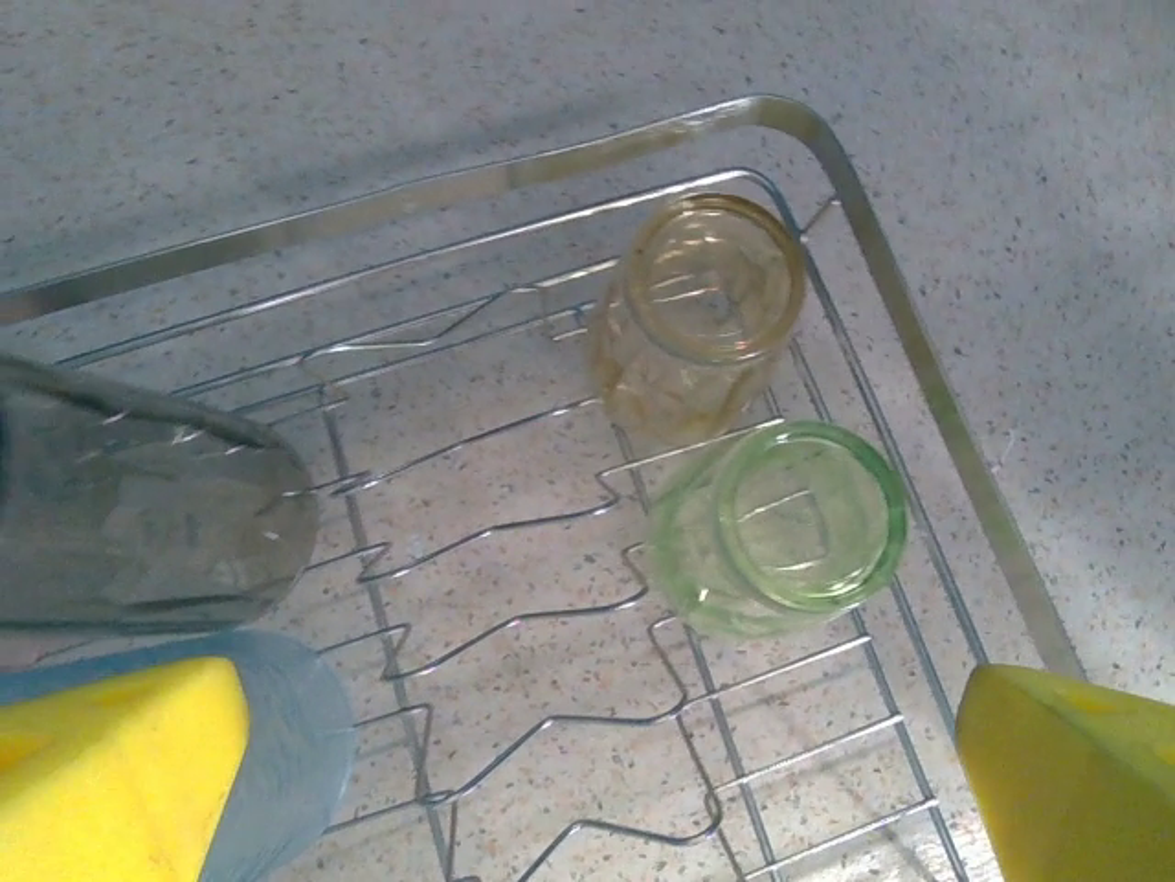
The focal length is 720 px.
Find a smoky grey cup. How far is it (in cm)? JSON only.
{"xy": [138, 524], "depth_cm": 17.7}
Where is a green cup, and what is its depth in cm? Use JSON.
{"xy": [781, 524], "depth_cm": 19.9}
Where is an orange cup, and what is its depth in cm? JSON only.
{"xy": [704, 304], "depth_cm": 21.2}
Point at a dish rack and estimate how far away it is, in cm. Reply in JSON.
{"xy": [551, 162], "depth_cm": 31.1}
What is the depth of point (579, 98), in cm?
34.8
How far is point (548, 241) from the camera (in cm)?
33.0
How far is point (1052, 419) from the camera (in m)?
0.313
